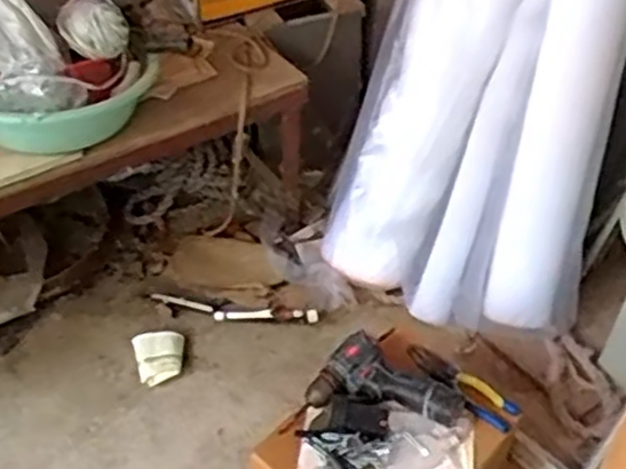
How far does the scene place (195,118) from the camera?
1.423m

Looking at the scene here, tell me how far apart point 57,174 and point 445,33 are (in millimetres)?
724

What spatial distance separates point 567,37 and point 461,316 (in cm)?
53.7

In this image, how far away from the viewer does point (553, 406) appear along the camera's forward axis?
1409 millimetres

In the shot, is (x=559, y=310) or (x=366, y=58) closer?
(x=559, y=310)

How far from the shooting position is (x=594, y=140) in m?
1.446

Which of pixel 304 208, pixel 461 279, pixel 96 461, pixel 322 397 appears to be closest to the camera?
pixel 322 397

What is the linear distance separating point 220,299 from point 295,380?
0.773ft

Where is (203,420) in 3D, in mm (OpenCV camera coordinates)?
(-193, 326, 1411)

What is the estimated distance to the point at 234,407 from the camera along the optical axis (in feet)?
4.693

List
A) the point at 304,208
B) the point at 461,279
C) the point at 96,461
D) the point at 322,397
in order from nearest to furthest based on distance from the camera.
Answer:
the point at 322,397 < the point at 96,461 < the point at 461,279 < the point at 304,208

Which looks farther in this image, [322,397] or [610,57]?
[610,57]

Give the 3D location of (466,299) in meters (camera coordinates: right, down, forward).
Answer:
(0.287, 0.121, 1.511)

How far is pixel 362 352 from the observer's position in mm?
1213

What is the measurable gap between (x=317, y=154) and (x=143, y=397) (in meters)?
0.729

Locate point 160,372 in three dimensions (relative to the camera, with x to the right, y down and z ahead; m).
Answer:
(-0.277, 0.251, 1.456)

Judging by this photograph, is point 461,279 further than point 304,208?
No

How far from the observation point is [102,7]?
1267 millimetres

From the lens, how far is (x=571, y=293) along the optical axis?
1513 mm

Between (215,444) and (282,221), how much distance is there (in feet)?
1.694

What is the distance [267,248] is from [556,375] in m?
0.618

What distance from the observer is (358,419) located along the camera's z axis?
1.175 m

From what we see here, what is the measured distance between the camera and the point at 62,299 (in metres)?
1.594
